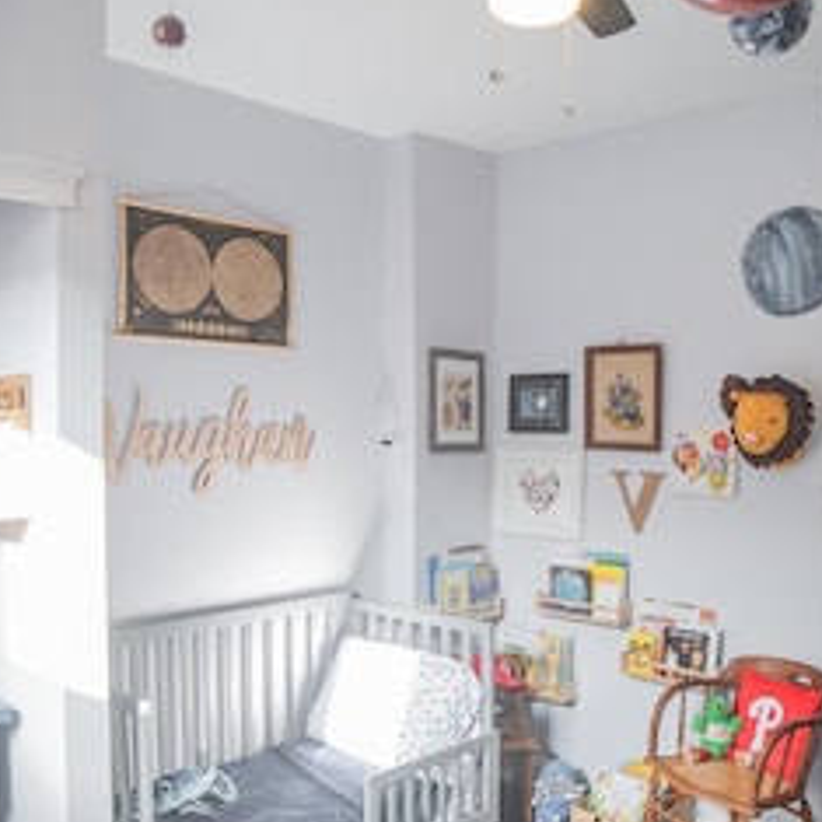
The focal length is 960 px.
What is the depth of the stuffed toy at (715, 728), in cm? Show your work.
Edges: (716, 690), (716, 758)
Actual size ≈ 22.1 cm
Apparent size = 758 - 690 = 68 px
Distance from the camera = focal length * actual size / apparent size = 960 * 22.1 / 68 = 312.0 cm
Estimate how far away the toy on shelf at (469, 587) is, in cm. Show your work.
Edges: (475, 544), (475, 620)
Actual size ≈ 30.1 cm
Apparent size = 620 - 544 = 76 px
Distance from the camera = focal length * actual size / apparent size = 960 * 30.1 / 76 = 380.2 cm
